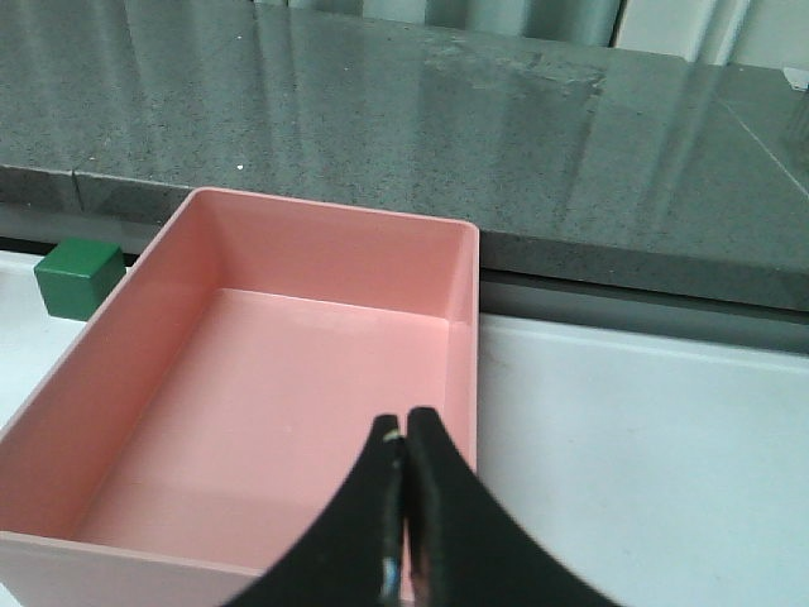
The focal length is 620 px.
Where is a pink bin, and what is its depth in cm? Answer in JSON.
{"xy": [200, 423], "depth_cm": 44.5}
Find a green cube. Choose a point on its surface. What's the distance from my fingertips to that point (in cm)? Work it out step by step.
Where the fingertips would meet: at (416, 459), depth ≈ 11.7 cm
Green cube: at (77, 275), depth ≈ 50.1 cm
Forward = object depth − fingertip depth = 50.1 − 11.7 = 38.4 cm
Right of the fingertips ≈ -26.1 cm
Down from the fingertips ≈ -4.3 cm
Distance = √(forward² + right² + down²) = √(38.4² + (-26.1)² + (-4.3)²) = 46.6 cm
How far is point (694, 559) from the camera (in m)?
0.41
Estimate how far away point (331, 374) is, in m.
0.49
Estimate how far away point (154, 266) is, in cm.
44.7
